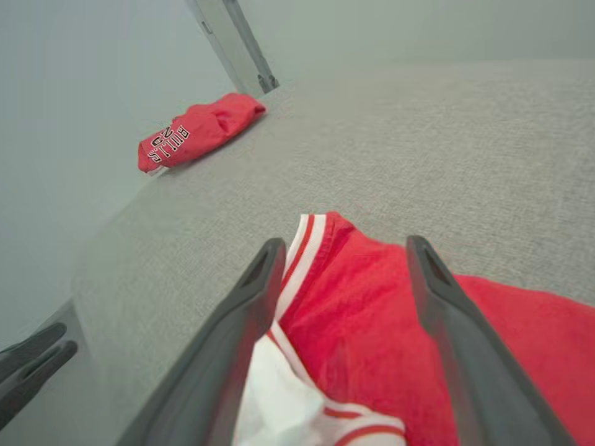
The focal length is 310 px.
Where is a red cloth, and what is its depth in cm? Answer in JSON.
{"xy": [212, 122], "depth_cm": 41.2}
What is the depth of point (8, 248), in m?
0.745
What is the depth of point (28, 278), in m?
0.789
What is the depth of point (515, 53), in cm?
57.6
